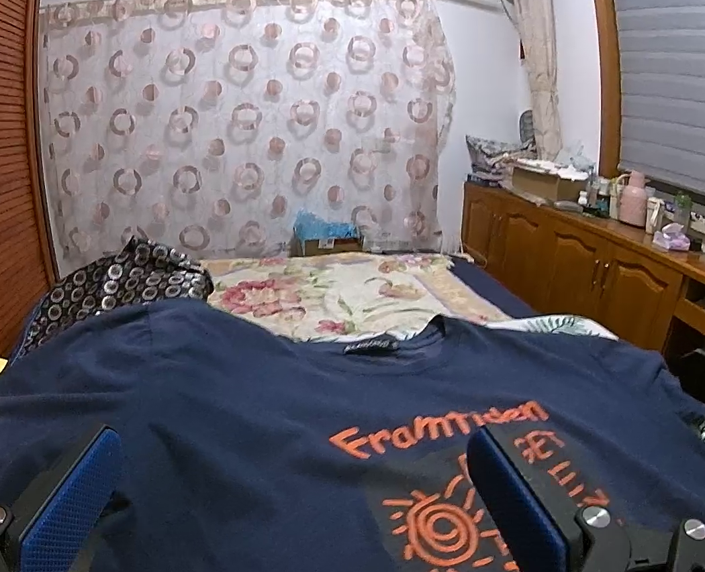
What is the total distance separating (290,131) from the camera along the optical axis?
2027 millimetres

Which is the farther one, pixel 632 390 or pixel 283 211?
pixel 283 211

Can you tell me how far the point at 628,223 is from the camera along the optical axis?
1.590m

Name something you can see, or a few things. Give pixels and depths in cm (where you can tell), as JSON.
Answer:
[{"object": "ring-patterned dark cloth", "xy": [123, 286]}, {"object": "navy T-shirt", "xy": [277, 467], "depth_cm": 26.8}]

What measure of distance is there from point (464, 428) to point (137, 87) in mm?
2101

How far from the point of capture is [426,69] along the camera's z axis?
2088mm

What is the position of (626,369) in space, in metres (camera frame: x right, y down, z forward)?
(0.339, 0.092, 0.419)

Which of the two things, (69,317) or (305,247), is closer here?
(69,317)

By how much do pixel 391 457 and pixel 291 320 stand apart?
0.810 m

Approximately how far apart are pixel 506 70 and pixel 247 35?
1.549 metres

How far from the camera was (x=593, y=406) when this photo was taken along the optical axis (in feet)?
1.179

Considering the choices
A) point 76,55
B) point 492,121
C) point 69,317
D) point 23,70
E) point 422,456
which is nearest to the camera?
point 422,456

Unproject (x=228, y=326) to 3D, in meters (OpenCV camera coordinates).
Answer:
(-0.113, 0.037, 0.367)

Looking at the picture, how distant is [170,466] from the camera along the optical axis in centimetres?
21.7

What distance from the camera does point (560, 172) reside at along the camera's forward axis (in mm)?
1770

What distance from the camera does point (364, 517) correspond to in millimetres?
242

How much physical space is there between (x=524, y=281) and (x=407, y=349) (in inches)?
67.24

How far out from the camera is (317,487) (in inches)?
10.20
